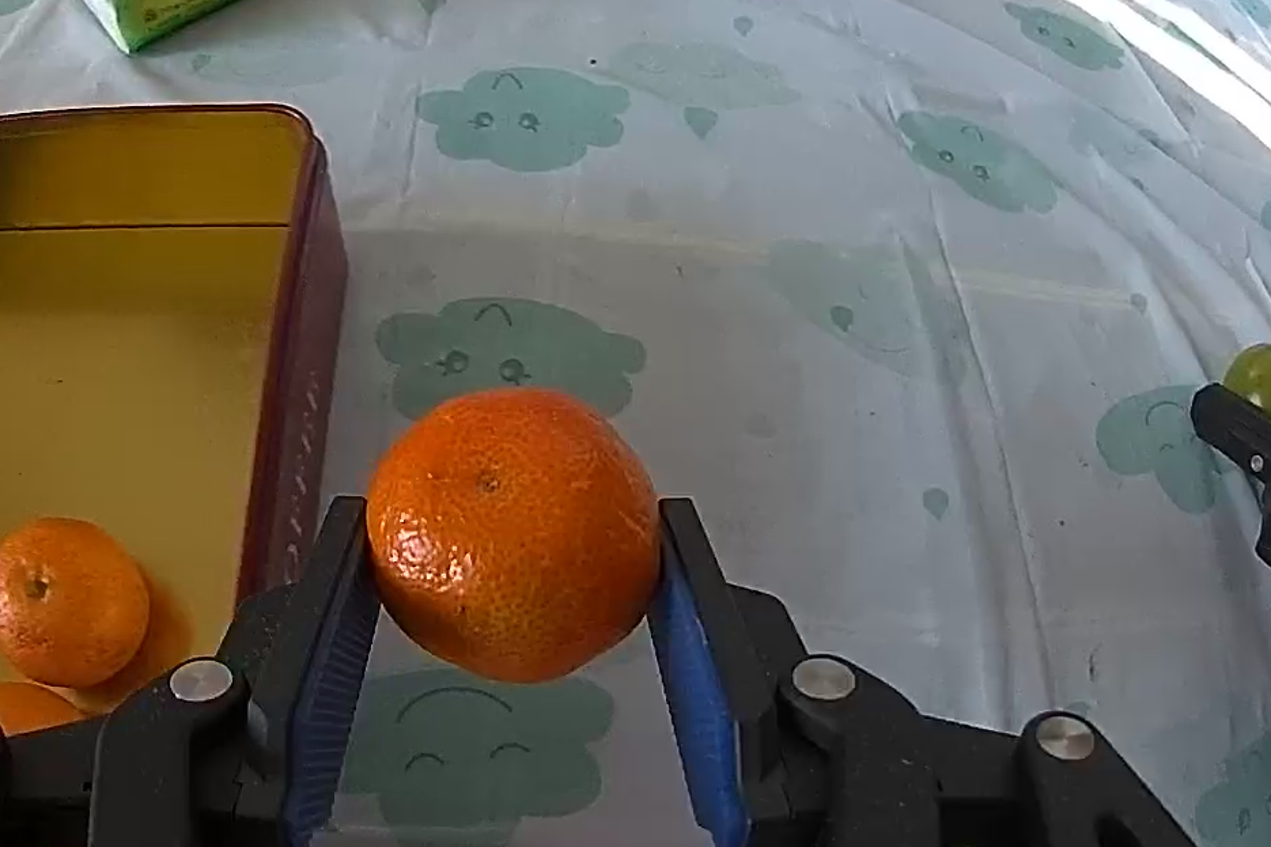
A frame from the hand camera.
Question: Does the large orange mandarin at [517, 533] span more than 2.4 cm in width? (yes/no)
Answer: Yes.

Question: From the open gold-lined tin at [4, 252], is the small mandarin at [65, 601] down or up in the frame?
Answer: Down.

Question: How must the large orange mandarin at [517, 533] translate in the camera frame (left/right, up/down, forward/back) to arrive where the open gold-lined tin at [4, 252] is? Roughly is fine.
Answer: Left: 16 cm / up: 4 cm / forward: 13 cm.

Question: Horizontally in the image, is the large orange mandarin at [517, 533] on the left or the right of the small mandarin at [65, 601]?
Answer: Right.

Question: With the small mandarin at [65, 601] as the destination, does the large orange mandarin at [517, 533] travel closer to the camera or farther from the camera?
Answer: Farther.

